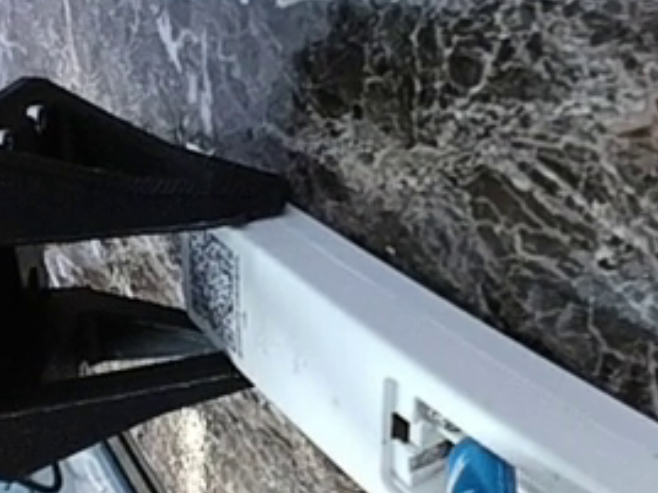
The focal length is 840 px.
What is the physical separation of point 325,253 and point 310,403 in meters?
0.029

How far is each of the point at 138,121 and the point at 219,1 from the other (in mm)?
78

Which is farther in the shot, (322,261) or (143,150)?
(143,150)

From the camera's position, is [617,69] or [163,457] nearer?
[617,69]

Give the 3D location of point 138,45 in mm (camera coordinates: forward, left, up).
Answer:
(258, 61, 62)

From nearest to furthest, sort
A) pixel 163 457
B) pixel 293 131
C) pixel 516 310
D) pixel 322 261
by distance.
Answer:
pixel 516 310, pixel 322 261, pixel 293 131, pixel 163 457

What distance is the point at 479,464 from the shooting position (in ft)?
0.372

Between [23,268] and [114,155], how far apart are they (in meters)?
0.040

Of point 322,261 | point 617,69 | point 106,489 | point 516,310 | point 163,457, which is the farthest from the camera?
point 106,489

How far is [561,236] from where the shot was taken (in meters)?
0.126

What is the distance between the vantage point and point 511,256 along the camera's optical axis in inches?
5.39

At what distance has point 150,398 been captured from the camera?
18.7 cm

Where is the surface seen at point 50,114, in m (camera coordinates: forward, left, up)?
(0.198, 0.069, 0.031)

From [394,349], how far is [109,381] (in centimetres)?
8.1

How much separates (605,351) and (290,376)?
2.60 inches

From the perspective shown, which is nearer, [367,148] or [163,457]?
[367,148]

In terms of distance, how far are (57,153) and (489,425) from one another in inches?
5.13

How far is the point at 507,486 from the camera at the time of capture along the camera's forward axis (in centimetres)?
10.8

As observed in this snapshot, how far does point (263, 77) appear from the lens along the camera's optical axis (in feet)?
0.634

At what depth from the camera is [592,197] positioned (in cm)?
11.9

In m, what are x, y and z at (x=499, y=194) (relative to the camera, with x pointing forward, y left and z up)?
(0.135, -0.028, 0.008)

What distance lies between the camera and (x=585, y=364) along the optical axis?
0.128 m

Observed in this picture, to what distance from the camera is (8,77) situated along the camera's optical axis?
0.440 meters
